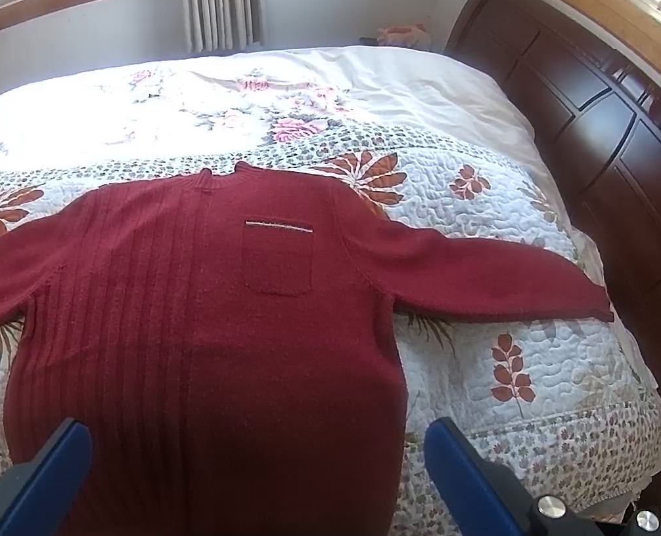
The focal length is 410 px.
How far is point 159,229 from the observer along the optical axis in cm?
47.1

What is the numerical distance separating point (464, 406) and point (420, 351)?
3.95 inches

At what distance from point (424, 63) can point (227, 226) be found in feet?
3.467

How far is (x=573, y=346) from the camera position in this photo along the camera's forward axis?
1.660 ft

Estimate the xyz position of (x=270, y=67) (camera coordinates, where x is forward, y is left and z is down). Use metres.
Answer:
(1.235, 0.177, -0.691)

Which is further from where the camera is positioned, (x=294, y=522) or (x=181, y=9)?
(x=181, y=9)

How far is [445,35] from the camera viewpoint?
5.812ft

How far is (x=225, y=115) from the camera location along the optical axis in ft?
3.535

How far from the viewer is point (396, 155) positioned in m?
0.686

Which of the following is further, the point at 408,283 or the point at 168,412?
the point at 408,283

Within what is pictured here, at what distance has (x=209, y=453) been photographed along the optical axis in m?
0.365

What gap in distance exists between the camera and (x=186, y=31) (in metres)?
1.630

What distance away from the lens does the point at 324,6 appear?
1742 mm

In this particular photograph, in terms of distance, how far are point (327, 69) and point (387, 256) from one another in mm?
947

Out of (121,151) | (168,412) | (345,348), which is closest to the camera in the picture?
(168,412)

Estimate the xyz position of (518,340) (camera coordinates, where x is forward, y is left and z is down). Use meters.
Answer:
(0.519, -0.270, 0.094)

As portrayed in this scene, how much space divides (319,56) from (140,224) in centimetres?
110.9

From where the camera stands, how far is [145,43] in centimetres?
170.2

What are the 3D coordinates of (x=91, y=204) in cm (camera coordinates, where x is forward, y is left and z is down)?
(49.6, 33.8, -10.1)

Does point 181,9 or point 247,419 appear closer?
point 247,419

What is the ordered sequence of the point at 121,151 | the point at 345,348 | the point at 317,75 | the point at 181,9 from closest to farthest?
the point at 345,348, the point at 121,151, the point at 317,75, the point at 181,9

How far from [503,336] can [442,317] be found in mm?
99

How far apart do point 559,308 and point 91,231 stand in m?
0.682
